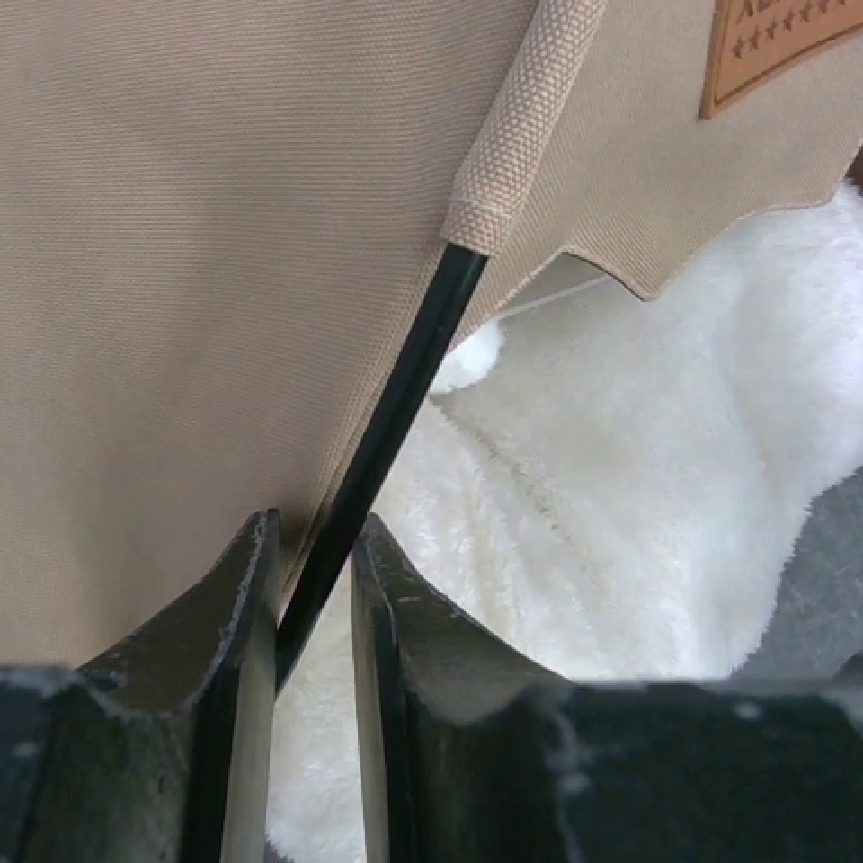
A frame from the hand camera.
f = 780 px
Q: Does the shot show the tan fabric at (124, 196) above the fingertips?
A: yes
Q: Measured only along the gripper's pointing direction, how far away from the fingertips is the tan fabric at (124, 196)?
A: 4.4 cm
